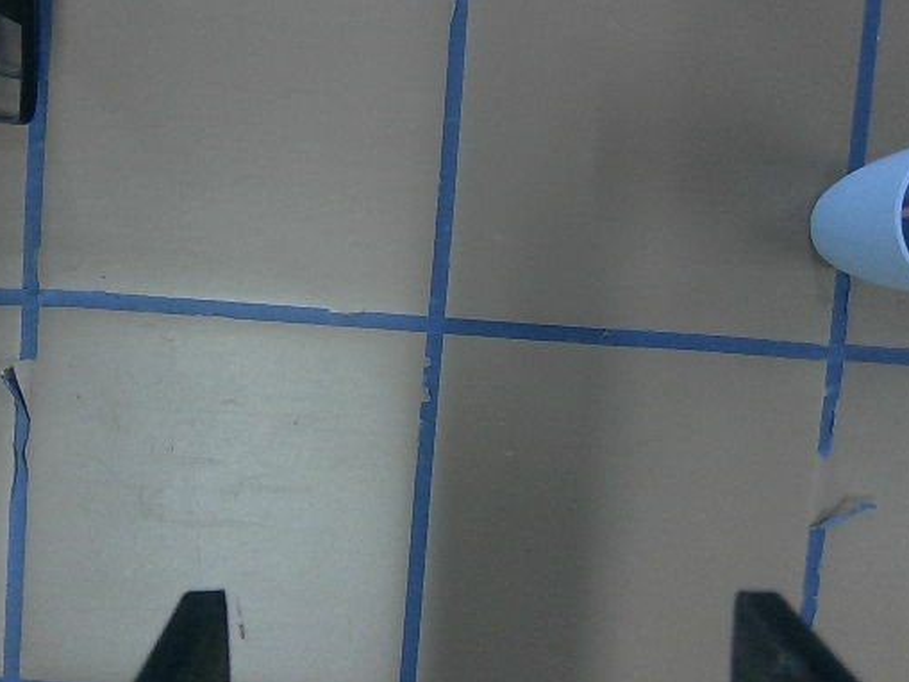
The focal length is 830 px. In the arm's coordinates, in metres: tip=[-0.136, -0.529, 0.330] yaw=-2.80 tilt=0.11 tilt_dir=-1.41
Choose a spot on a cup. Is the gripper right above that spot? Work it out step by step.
Cup: at (895, 222)
Where the gripper would land: (425, 405)
Offset right in the image ≈ 0.218 m
Offset up in the image ≈ 0.094 m
Image right, in the arm's axes = (cos(yaw), sin(yaw)) = (cos(-2.80), sin(-2.80)) = (-0.942, -0.335)
Image up, in the arm's axes = (-sin(yaw), cos(yaw)) = (0.335, -0.942)
Move = offset right · image right + offset up · image up = 0.218 · (-0.942, -0.335) + 0.094 · (0.335, -0.942) = (-0.174, -0.162) m
Goal = tip + move = (-0.136, -0.529) + (-0.174, -0.162) = (-0.310, -0.691) m
Distance to move = √((-0.174)² + (-0.162)²) = 0.238 m
Lined up (within 0.02 m)? 0.238 ≥ 0.02, so no
